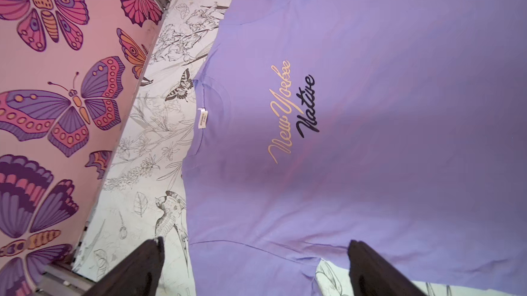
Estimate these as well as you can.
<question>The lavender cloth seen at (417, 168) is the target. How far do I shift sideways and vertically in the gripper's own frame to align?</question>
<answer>right by 22.7 centimeters, then down by 7.5 centimeters</answer>
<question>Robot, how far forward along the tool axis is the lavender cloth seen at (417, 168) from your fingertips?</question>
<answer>17.1 centimeters</answer>
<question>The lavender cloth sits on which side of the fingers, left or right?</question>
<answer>right</answer>
